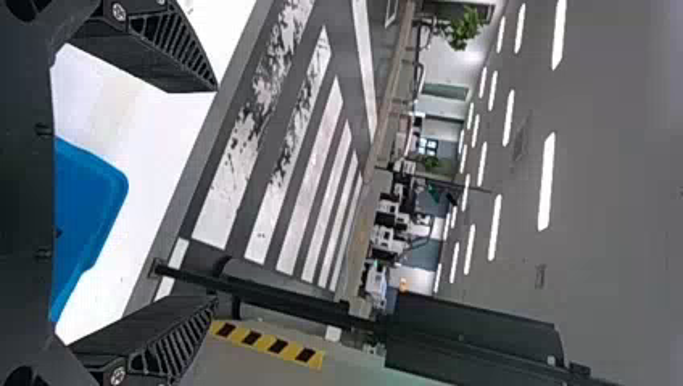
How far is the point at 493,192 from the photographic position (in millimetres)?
7525

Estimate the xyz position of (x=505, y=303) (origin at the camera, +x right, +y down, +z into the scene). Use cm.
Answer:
(236.1, 167.6, 519.9)

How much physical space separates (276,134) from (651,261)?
2.757 m

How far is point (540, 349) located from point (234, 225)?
189.8 cm

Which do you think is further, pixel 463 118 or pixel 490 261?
pixel 463 118

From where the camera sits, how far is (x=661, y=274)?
7.130 ft

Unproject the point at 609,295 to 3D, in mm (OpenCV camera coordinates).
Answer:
(2019, 800, 2663)

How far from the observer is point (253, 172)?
8.251ft

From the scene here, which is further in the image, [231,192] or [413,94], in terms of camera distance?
[413,94]

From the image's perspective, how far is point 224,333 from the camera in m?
2.290

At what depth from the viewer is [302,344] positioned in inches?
89.58

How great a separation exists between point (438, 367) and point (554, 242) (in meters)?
3.076

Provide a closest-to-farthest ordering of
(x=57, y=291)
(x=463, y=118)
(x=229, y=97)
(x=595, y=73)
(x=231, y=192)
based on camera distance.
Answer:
(x=57, y=291), (x=229, y=97), (x=231, y=192), (x=595, y=73), (x=463, y=118)

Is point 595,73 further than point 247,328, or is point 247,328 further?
point 595,73

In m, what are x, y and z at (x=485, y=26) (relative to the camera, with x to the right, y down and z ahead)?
(3.610, -4.303, 9.042)

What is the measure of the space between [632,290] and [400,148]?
23.377ft

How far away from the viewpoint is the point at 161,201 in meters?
0.615

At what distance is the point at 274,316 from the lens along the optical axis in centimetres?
352.1

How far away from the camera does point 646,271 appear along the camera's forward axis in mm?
2305

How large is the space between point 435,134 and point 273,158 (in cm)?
877.6

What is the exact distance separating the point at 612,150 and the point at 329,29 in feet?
9.275

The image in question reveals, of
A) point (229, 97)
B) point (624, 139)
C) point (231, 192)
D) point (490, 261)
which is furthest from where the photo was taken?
point (490, 261)

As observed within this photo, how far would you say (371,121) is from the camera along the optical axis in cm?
668.5
